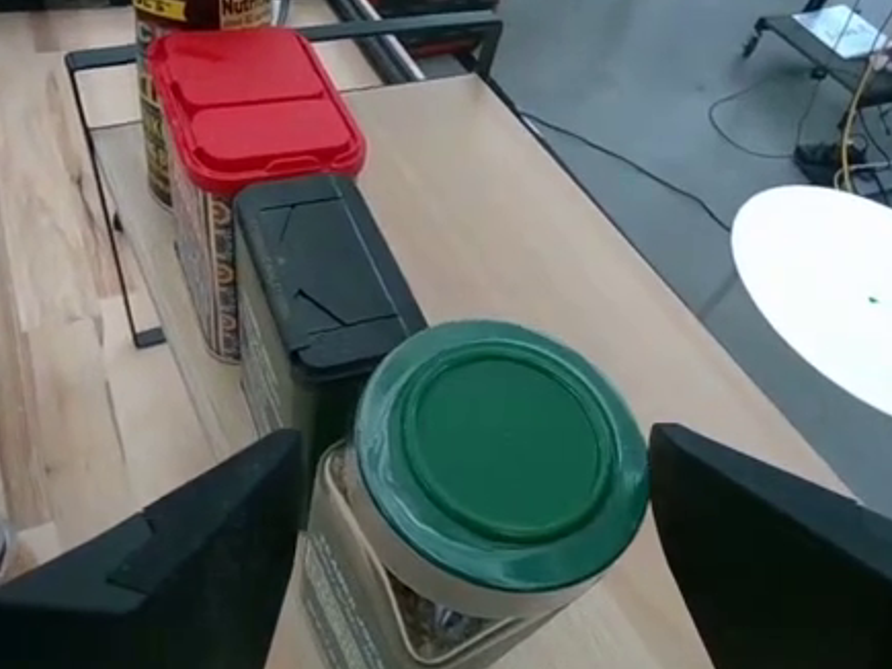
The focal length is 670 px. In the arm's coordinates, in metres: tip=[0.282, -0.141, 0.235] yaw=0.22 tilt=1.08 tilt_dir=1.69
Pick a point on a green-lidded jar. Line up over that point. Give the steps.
Green-lidded jar: pixel (497, 493)
Spot straight below the gripper: (483, 457)
Error right in the picture ≈ -0.002 m
Error up in the picture ≈ -0.012 m
Picture right, in the arm's axes = (cos(yaw), sin(yaw)) = (cos(0.22), sin(0.22)) = (0.976, 0.218)
Picture up, in the arm's axes = (-sin(yaw), cos(yaw)) = (-0.218, 0.976)
Move = error right * picture right + error up * picture up = -0.002 * (0.976, 0.218) + (-0.012) * (-0.218, 0.976) = (0.001, -0.012) m
New position = tip + move = (0.282, -0.141) + (0.001, -0.012) = (0.283, -0.153) m
Length of the move = sqrt(0.001^2 + (-0.012)^2) = 0.012 m
Lined up already (within 0.02 m)? 0.012 < 0.02, so yes
